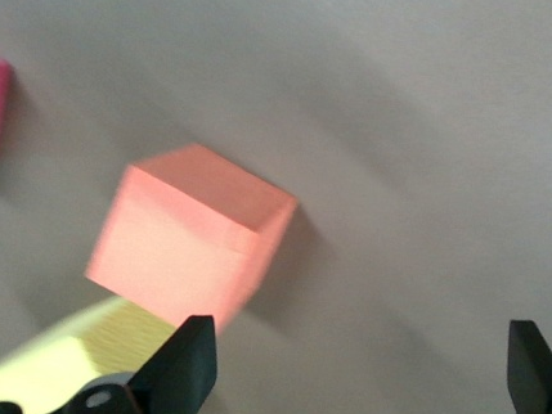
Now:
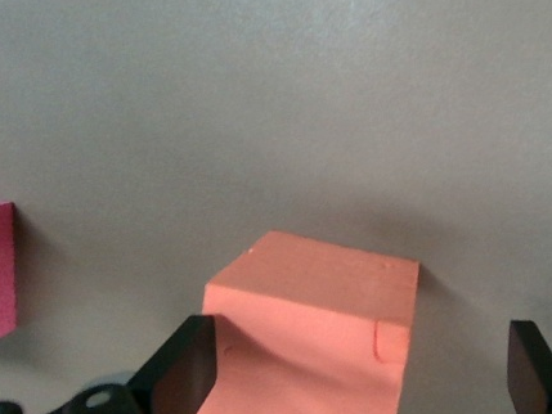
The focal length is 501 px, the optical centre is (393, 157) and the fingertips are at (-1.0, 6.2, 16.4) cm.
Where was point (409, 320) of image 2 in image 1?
[262, 231]
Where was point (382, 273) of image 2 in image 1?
[261, 196]
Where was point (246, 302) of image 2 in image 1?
[156, 185]
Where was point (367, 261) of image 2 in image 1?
[256, 186]
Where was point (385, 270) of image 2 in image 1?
[264, 195]
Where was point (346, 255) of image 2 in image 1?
[244, 178]
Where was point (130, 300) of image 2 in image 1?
[79, 161]
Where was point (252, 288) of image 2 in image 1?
[164, 178]
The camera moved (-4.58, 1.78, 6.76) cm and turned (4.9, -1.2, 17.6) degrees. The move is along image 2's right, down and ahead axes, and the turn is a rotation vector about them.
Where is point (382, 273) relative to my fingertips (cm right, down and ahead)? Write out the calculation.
In image 1: (261, 196)
Lens distortion: small
Corrected for the turn = (261, 196) rotated by (-4.9, 1.2, -17.6) degrees = (295, 276)
Shift in x = 295 - 382 = -87 px
Pixels from centre = 295 - 393 = -98 px
Depth = (focal length · move right - pixels from centre · move ahead) / shift = (501 · (-4.58) - (-98) · 6.76) / (-87) = (-2294.58 - (-662.48)) / (-87) = -1632.1 / (-87) = 18.8 cm
Right of the camera = (x - centre x) · depth / focal length = (382 - 393) · 18.8 / 501 = -0.4 cm
Down from the camera = (y - centre y) · depth / focal length = (273 - 157) · 18.8 / 501 = 4.4 cm
Offset = (right, down, depth) - fingertips = (-0.4, 4.4, 18.8) - (-1.0, 6.2, 16.4) = (0.6, -1.8, 2.4) cm
Would the fingertips close on that exact spot? no
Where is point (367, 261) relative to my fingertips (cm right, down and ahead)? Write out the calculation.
In image 1: (256, 186)
Lens distortion: small
Corrected for the turn = (256, 186) rotated by (-4.9, 1.2, -17.6) degrees = (287, 267)
Shift in x = 287 - 367 = -80 px
Pixels from centre = 287 - 393 = -106 px
Depth = (focal length · move right - pixels from centre · move ahead) / shift = (501 · (-4.58) - (-106) · 6.76) / (-80) = (-2294.58 - (-716.56)) / (-80) = -1578.02 / (-80) = 19.7 cm
Right of the camera = (x - centre x) · depth / focal length = (367 - 393) · 19.7 / 501 = -1.0 cm
Down from the camera = (y - centre y) · depth / focal length = (261 - 157) · 19.7 / 501 = 4.1 cm
Offset = (right, down, depth) - fingertips = (-1.0, 4.1, 19.7) - (-1.0, 6.2, 16.4) = (0.0, -2.1, 3.3) cm
Would the fingertips close on that exact spot? no
